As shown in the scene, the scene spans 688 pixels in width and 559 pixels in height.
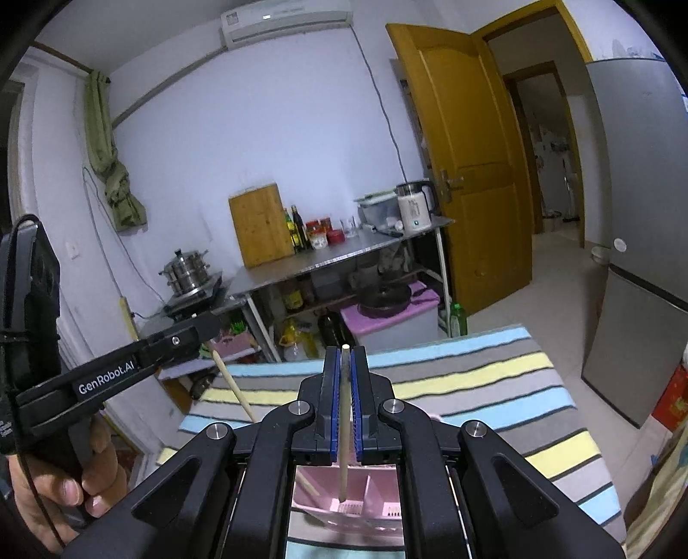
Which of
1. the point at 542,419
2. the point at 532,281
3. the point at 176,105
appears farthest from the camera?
the point at 532,281

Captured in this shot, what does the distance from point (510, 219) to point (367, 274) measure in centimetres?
107.6

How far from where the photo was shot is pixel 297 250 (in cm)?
154.4

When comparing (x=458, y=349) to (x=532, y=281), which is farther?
(x=532, y=281)

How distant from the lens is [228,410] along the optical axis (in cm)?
47.7

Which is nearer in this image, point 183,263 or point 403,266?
point 183,263

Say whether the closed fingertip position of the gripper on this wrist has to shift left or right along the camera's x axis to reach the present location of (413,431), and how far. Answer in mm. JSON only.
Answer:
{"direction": "right", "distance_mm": 19}

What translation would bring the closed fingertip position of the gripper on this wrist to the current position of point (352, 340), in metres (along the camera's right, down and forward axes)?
(0.064, 0.315, 1.629)

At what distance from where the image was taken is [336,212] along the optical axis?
5.184ft

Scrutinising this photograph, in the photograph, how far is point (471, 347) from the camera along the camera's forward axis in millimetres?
483

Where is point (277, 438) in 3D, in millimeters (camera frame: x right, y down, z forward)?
(-18, 42, 64)

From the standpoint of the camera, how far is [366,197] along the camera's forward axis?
4.718 feet

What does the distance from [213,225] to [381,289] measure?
107.2 cm

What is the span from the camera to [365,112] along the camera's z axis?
4.616 feet

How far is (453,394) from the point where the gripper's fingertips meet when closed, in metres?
0.34

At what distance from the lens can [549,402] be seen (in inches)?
11.01

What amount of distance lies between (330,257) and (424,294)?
0.60 metres

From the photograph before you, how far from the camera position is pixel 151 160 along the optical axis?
1.20 meters

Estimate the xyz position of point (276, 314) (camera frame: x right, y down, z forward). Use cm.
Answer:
(-39.0, 15.6, 153.0)

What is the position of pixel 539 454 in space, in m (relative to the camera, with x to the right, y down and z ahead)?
(0.257, 0.217, 0.220)

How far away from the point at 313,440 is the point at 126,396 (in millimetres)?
1459

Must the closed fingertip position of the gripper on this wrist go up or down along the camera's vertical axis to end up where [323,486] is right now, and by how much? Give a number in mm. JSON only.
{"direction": "down", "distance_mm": 176}

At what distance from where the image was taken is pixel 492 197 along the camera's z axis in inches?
55.64

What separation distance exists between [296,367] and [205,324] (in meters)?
0.46

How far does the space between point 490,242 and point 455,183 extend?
48.6 centimetres

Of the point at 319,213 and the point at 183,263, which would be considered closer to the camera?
the point at 183,263

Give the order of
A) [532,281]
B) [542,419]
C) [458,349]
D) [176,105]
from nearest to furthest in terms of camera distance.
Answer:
[542,419] < [458,349] < [176,105] < [532,281]
